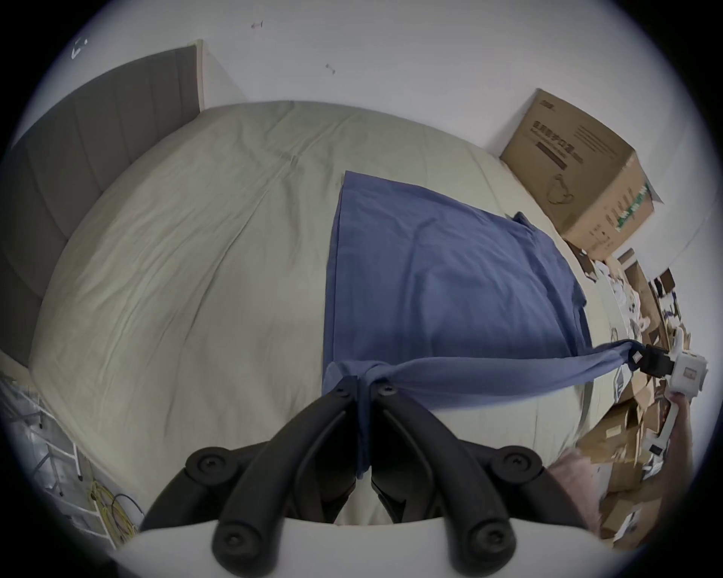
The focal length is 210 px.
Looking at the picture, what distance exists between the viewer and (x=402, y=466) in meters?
0.060

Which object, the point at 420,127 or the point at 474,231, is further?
the point at 420,127

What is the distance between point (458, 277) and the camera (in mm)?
277

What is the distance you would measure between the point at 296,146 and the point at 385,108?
62.0cm

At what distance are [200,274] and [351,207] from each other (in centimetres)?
22.6

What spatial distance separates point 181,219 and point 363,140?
45.7 centimetres

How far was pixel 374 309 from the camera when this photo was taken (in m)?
0.229

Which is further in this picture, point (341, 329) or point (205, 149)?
point (205, 149)

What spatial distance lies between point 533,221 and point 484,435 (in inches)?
24.93

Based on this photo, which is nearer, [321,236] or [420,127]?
[321,236]

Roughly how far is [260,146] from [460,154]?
25.67 inches

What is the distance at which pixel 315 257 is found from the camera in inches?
9.87

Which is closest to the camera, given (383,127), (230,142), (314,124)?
(230,142)

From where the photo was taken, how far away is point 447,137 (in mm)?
717

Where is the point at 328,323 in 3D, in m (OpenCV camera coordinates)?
(-0.034, 0.034, 0.214)

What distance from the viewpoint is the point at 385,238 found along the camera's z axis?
28.3 cm

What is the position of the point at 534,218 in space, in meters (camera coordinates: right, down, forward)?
(0.565, -0.235, 0.524)

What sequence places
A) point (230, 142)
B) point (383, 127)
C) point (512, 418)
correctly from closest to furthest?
point (512, 418) → point (230, 142) → point (383, 127)

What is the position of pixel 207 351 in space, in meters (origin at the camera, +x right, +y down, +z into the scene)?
(-0.152, 0.061, 0.170)

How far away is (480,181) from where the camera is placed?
51.6cm

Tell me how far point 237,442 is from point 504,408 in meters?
0.294

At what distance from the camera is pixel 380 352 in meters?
0.205

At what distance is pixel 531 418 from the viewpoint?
196mm
